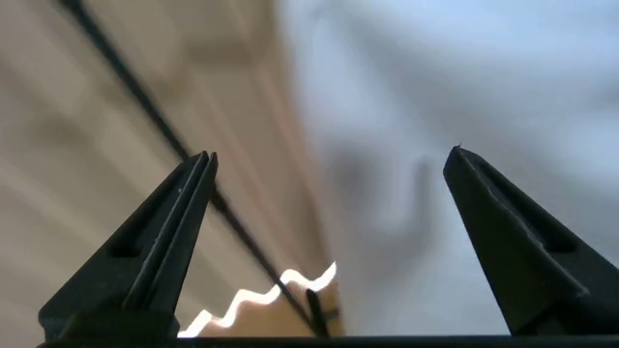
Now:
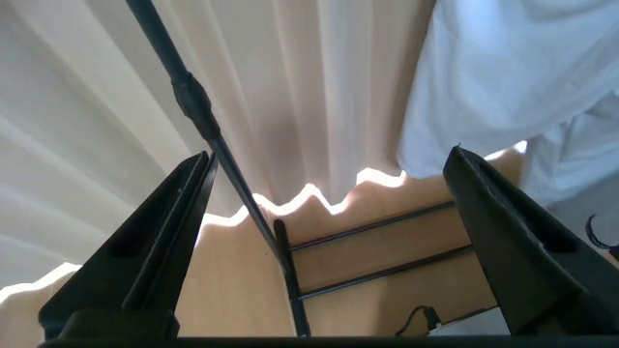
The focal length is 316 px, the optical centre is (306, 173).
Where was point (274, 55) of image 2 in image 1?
[269, 136]
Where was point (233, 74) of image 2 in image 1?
[239, 156]
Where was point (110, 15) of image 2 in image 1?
[142, 125]
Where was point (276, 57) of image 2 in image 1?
[271, 137]
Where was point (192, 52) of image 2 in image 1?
[205, 143]
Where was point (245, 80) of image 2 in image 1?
[249, 159]
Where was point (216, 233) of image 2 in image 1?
[246, 309]
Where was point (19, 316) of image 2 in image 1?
out of view
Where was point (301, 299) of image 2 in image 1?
out of view
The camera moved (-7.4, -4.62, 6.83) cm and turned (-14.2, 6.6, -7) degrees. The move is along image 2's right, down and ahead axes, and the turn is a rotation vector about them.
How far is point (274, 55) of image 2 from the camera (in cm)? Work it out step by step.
Match in image 1: (269, 136)
Lens distortion: small
With the camera's turn undone = (269, 136) rotated by (14.2, -6.6, 7) degrees = (238, 44)
Parallax in x = 238 - 274 = -36 px
Pixels from centre = 238 - 306 = -68 px
Depth = (focal length · move right - pixels from centre · move ahead) / parallax = (316 · (-7.4) - (-68) · 6.83) / (-36) = (-2338.4 - (-464.44)) / (-36) = -1873.96 / (-36) = 52.1 cm
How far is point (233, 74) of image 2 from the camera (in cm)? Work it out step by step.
Match in image 1: (239, 156)
Lens distortion: small
With the camera's turn undone = (239, 156) rotated by (14.2, -6.6, 7) degrees = (203, 62)
Parallax in x = 203 - 233 = -30 px
Pixels from centre = 203 - 306 = -103 px
Depth = (focal length · move right - pixels from centre · move ahead) / parallax = (316 · (-7.4) - (-103) · 6.83) / (-30) = (-2338.4 - (-703.49)) / (-30) = -1634.91 / (-30) = 54.5 cm
